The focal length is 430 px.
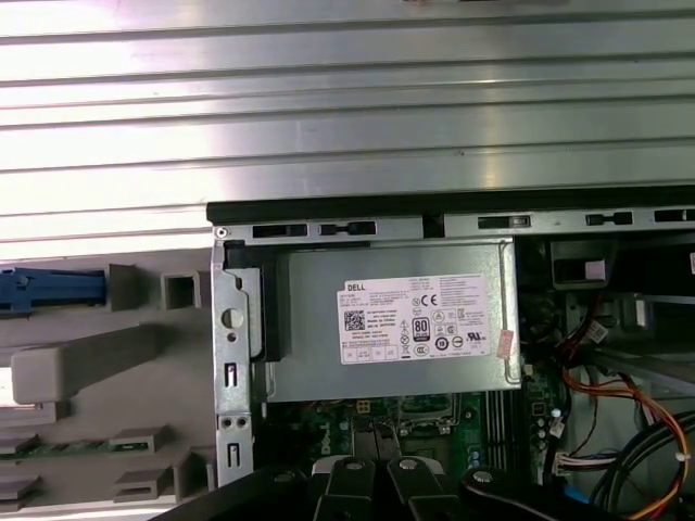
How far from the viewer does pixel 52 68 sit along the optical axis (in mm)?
380

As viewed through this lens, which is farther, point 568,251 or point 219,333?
point 568,251

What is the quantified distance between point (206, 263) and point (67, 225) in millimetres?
130

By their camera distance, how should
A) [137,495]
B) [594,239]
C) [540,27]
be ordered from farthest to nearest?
1. [540,27]
2. [137,495]
3. [594,239]

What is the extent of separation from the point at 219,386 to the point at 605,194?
0.698ft

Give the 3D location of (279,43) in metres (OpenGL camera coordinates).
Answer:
(-0.061, 0.199, -0.384)

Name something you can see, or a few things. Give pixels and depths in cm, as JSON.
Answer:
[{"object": "disk", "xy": [49, 291], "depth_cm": 26.9}]

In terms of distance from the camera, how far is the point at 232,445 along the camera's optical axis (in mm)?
201

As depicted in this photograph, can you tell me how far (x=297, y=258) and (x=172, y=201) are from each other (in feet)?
0.693

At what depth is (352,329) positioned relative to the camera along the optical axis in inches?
8.65

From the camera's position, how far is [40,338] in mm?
363

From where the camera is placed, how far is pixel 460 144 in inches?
15.16

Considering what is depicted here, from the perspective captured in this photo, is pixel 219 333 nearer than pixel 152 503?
Yes

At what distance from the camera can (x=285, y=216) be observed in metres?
0.211

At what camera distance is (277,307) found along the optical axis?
8.33 inches

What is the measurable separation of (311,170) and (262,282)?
197 millimetres

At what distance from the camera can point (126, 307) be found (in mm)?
351

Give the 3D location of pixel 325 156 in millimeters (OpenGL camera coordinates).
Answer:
(-20, 97, -382)
